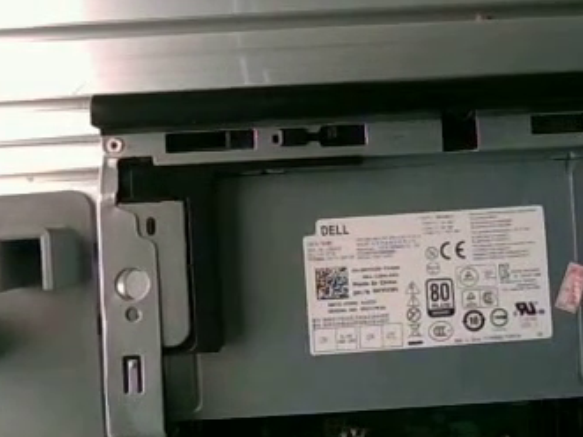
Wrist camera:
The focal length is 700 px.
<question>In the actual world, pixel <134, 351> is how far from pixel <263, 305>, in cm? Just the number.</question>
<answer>4.2</answer>
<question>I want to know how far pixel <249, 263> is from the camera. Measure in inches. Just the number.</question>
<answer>8.6</answer>
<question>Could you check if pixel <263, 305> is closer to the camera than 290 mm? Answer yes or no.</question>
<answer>Yes</answer>
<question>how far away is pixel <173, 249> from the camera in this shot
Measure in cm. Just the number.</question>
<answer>20.7</answer>
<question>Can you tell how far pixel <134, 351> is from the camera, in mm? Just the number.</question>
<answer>206</answer>
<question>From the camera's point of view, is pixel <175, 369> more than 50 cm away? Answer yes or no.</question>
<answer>No</answer>
